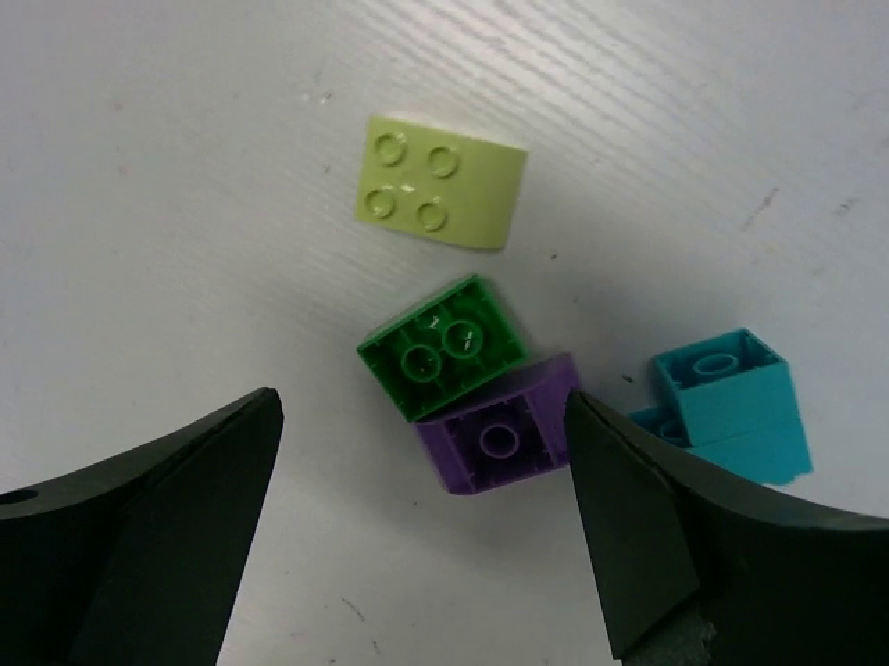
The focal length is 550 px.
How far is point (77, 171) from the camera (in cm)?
19.6
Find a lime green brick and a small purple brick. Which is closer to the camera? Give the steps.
Lime green brick: at (434, 183), depth ≈ 16.2 cm
Small purple brick: at (497, 437), depth ≈ 19.1 cm
Depths: 16.2 < 19.1
Closer to the camera: lime green brick
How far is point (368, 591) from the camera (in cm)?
24.4
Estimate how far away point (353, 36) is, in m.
0.169
